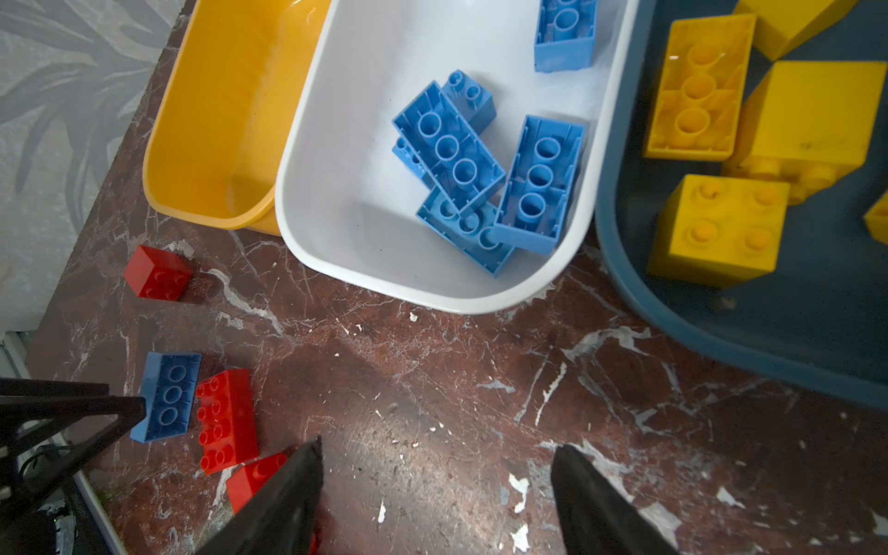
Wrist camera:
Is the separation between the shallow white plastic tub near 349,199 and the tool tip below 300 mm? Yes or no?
yes

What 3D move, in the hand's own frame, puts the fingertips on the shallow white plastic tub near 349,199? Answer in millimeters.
left: 55 mm; up: 35 mm; forward: 160 mm

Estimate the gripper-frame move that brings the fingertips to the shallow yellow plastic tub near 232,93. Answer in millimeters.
left: 179 mm; up: 101 mm; forward: 268 mm

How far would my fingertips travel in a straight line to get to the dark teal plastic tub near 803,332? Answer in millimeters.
about 166 mm

